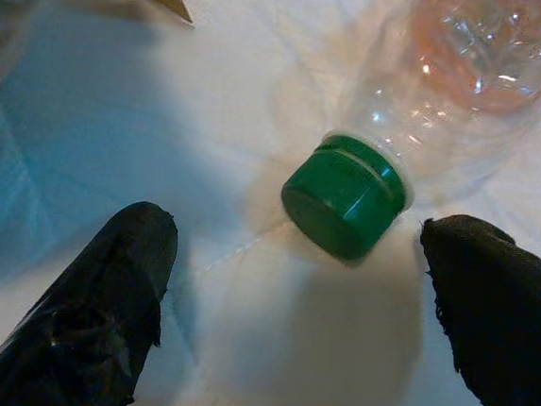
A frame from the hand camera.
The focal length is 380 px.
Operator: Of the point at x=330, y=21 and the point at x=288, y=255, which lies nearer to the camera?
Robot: the point at x=288, y=255
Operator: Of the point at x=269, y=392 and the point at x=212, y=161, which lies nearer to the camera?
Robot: the point at x=269, y=392
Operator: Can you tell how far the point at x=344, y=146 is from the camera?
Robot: 11 centimetres
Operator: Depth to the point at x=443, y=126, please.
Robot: 12 centimetres
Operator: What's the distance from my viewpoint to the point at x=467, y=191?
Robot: 13 centimetres
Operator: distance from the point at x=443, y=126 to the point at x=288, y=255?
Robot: 7 centimetres
